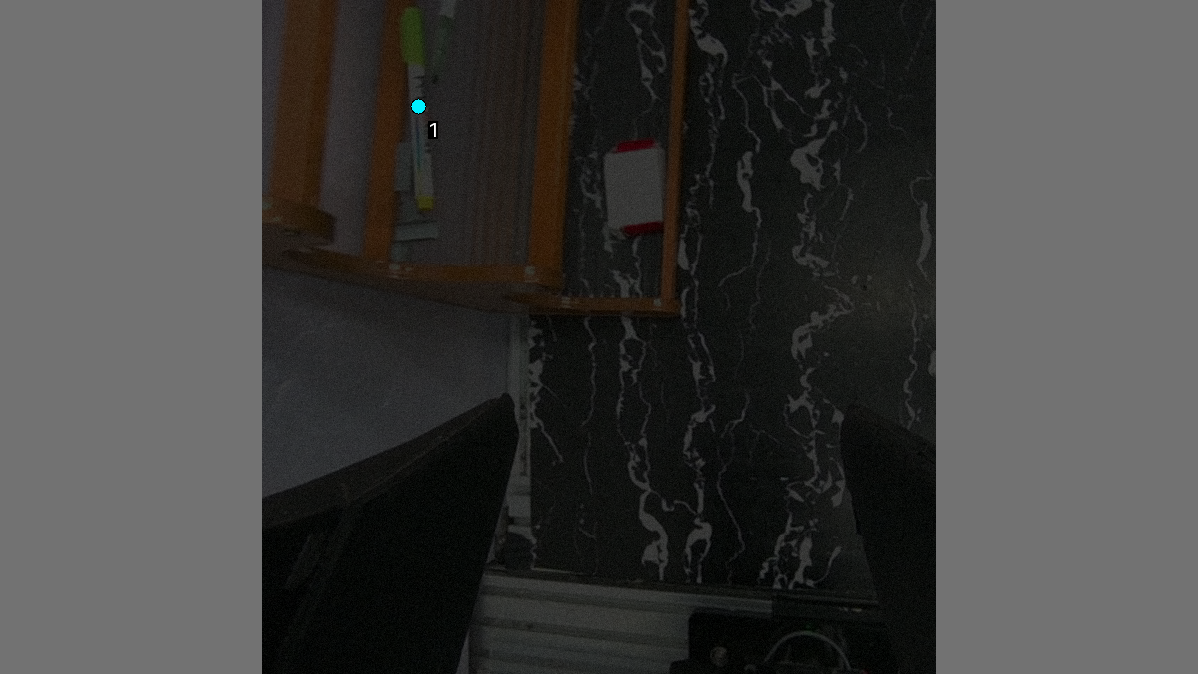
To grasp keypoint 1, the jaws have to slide left.
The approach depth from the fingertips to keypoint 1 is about 10.6 inches.
